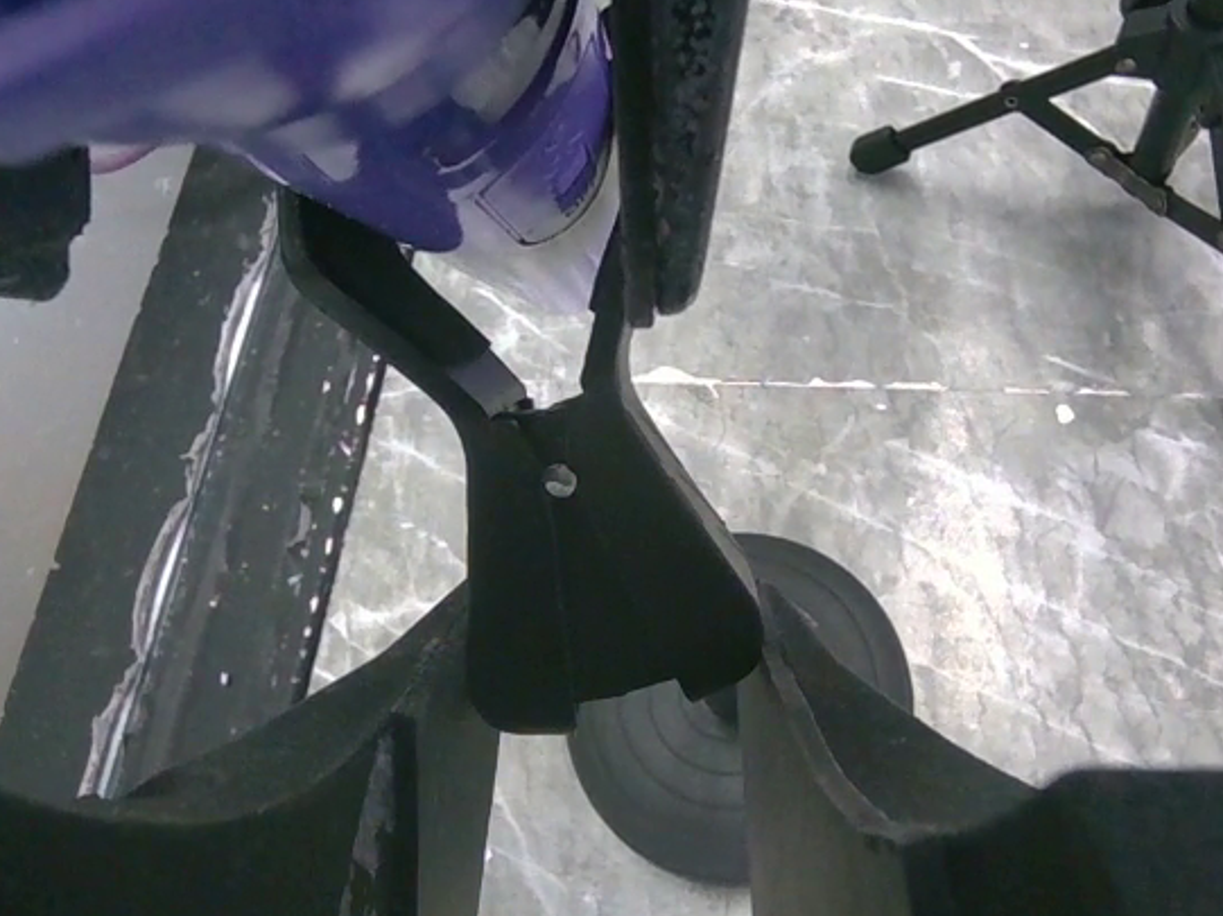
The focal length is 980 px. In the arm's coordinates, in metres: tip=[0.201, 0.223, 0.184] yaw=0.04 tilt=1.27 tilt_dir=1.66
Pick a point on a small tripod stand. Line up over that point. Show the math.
Small tripod stand: at (1194, 14)
Going straight down, the gripper lands at: (619, 607)
Error right in the image ≈ 0.146 m
Error up in the image ≈ 0.191 m
Image right, in the arm's axes = (cos(yaw), sin(yaw)) = (cos(0.04), sin(0.04)) = (0.999, 0.040)
Image up, in the arm's axes = (-sin(yaw), cos(yaw)) = (-0.040, 0.999)
Move = error right × image right + error up × image up = 0.146 × (0.999, 0.040) + 0.191 × (-0.040, 0.999) = (0.138, 0.197) m
New position = tip + move = (0.201, 0.223) + (0.138, 0.197) = (0.339, 0.420) m
Distance to move = √(0.138² + 0.197²) = 0.241 m
Lined up already (within 0.02 m)? 0.241 ≥ 0.02, so no
